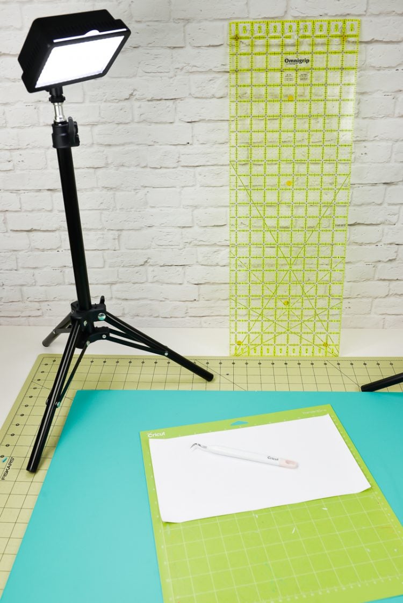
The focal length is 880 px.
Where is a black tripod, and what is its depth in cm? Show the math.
Pixel: (84, 304)
Edges: (35, 470), (59, 87)
Size in pixels = sqrt((59 - 35)**2 + (470 - 87)**2) = 384 px
True size ~ 63.0 cm
Depth = focal length * true size / size in pixels = 880 * 63.0 / 384 = 144.4 cm
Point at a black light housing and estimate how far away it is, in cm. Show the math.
Pixel: (70, 49)
Edges: (21, 67), (127, 27)
Size in pixels = sqrt((127 - 21)**2 + (67 - 27)**2) = 113 px
True size ~ 15.6 cm
Depth = focal length * true size / size in pixels = 880 * 15.6 / 113 = 121.5 cm
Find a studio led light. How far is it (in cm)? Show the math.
Pixel: (50, 72)
Edges: (36, 466), (69, 17)
Size in pixels = sqrt((69 - 36)**2 + (466 - 17)**2) = 450 px
True size ~ 66.8 cm
Depth = focal length * true size / size in pixels = 880 * 66.8 / 450 = 130.6 cm
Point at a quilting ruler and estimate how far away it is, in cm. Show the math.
Pixel: (289, 183)
Edges: (282, 354), (296, 21)
Size in pixels = sqrt((296 - 282)**2 + (354 - 21)**2) = 333 px
True size ~ 58.9 cm
Depth = focal length * true size / size in pixels = 880 * 58.9 / 333 = 155.7 cm
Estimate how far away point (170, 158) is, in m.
1.568
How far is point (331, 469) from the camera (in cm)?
133.0
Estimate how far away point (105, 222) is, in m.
1.633
